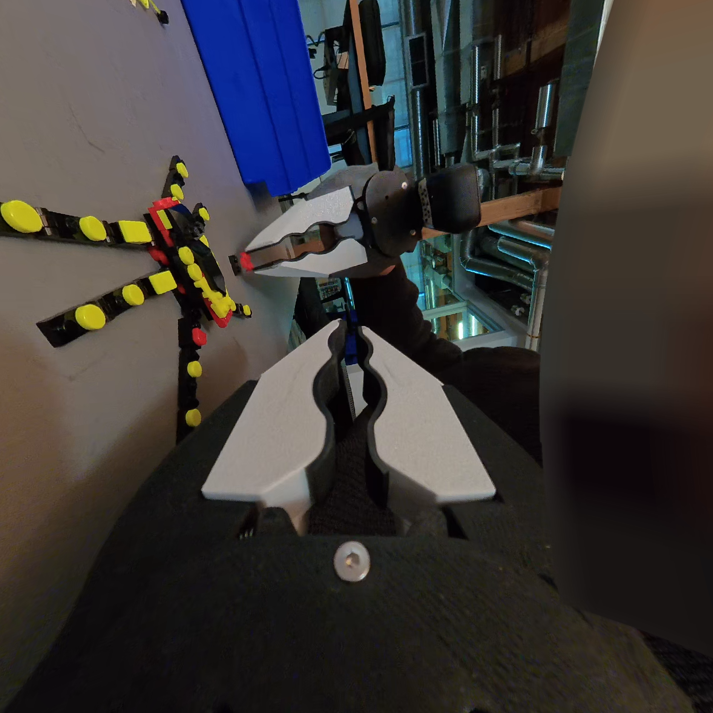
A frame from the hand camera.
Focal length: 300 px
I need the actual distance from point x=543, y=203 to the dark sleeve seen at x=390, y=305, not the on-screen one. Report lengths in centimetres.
~318.3 cm.
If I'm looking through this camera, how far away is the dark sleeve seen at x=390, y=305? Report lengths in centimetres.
~40.2 cm.
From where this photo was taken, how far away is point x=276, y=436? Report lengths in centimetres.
~7.7 cm.
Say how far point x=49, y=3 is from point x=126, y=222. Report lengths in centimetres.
~9.0 cm.
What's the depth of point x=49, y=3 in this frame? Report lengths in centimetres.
~11.7 cm.
